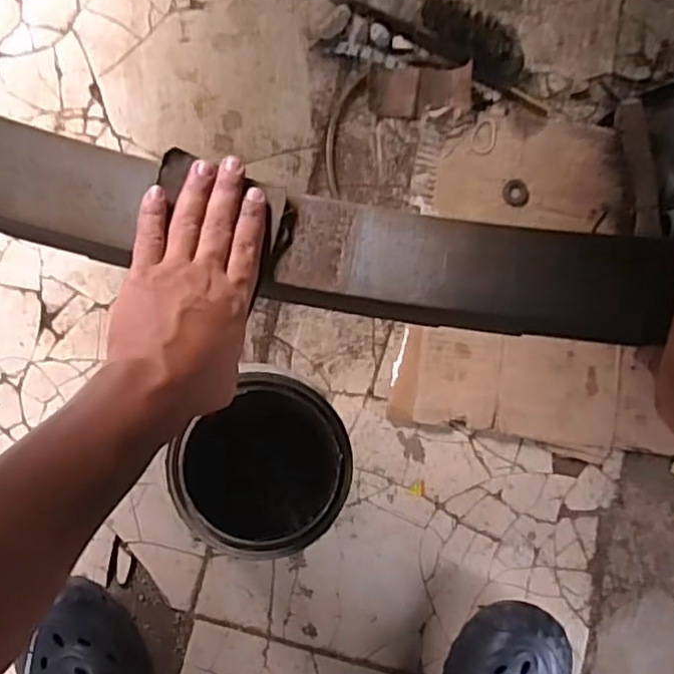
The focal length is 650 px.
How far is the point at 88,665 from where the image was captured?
1.743ft

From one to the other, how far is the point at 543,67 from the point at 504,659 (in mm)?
622

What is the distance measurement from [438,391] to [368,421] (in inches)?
3.15

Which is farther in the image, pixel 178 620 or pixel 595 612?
pixel 595 612

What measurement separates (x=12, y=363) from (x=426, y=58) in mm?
552

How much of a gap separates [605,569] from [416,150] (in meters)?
0.486

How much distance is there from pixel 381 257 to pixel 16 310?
429 mm

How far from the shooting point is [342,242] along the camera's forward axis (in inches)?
18.26

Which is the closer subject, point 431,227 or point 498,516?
point 431,227

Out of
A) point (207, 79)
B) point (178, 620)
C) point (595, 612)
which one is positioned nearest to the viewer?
point (178, 620)

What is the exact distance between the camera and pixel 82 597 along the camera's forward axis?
559 mm

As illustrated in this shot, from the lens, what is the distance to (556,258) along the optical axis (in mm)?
465

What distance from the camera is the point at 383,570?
0.651m

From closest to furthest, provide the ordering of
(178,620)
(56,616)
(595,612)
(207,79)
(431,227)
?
(431,227) → (56,616) → (178,620) → (595,612) → (207,79)

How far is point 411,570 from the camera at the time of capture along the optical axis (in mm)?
654

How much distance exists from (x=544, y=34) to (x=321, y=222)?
0.474 metres

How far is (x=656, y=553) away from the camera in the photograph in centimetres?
70.6

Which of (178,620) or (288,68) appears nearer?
(178,620)

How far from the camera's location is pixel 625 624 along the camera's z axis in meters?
0.673

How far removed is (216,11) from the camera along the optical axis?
77.6 cm

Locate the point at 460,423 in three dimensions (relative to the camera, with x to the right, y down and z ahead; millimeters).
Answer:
(127, 99, 700)

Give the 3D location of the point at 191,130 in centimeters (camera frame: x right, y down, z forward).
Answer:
(-16.2, -21.1, 74.1)

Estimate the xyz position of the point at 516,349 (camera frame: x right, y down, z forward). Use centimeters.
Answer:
(18.6, 2.3, 72.9)
